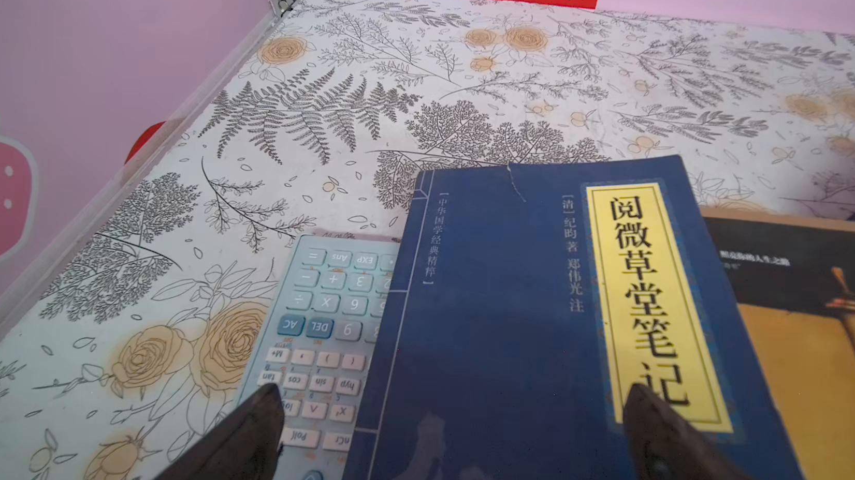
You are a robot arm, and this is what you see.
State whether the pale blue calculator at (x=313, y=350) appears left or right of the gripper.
Left

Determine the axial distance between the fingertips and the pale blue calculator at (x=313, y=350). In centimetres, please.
5.4 cm

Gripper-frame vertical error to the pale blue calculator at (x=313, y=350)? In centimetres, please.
4.1 cm down

